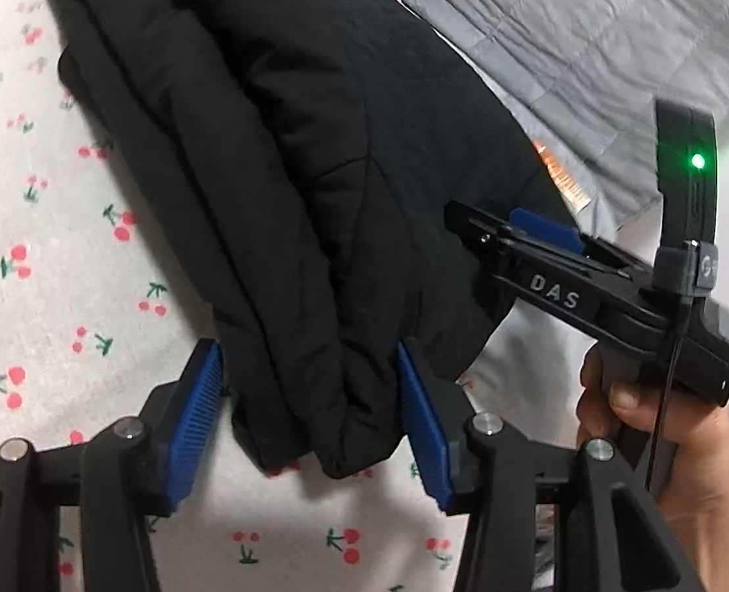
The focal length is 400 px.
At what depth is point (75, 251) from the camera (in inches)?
4.77

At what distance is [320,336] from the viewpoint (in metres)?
0.112

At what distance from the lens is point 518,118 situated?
0.581 meters

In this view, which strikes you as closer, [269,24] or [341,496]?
[269,24]

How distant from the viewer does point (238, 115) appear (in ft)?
0.375

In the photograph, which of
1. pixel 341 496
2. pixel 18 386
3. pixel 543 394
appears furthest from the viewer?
pixel 543 394

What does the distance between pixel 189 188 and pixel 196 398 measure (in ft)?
0.212

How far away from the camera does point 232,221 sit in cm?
10.7

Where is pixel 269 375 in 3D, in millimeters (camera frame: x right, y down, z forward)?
(-27, 23, 113)

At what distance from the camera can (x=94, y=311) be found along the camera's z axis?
0.386 feet

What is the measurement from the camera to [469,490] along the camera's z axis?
0.232 ft

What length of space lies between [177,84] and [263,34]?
0.034 meters

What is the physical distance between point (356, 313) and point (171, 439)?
62mm

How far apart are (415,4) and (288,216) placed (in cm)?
72.0

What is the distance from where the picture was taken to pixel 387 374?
114 millimetres

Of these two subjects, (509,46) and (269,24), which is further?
(509,46)

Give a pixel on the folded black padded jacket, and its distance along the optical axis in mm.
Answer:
(295, 151), 116 mm

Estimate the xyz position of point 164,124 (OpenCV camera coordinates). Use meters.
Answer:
(-0.064, -0.055, 0.111)
